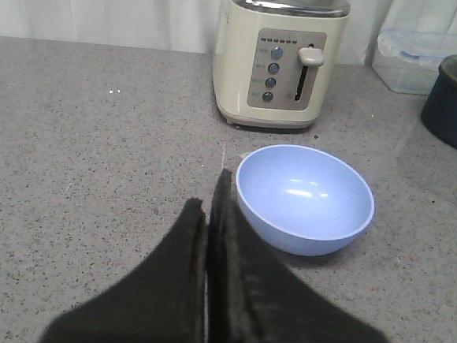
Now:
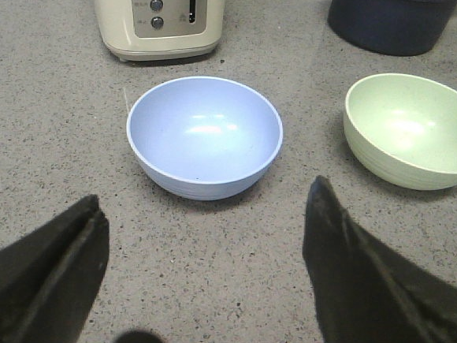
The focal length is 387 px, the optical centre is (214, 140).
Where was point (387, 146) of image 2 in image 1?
out of view
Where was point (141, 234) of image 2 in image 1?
hidden
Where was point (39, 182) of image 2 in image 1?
[154, 209]
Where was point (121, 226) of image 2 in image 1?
hidden
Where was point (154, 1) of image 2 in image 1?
[269, 79]
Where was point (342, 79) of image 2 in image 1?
[432, 172]
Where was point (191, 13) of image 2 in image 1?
[298, 93]
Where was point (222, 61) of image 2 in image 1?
[316, 136]
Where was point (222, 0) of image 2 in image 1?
[326, 85]
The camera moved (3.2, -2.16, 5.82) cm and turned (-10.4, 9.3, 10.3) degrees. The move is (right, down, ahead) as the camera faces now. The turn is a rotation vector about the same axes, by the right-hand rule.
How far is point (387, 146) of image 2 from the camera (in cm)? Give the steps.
Same point in image 1: out of view, so can't triangulate
Estimated depth ~ 40.1 cm
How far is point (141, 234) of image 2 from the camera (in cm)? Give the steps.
Same point in image 1: hidden, so can't triangulate
Estimated depth ~ 31.6 cm
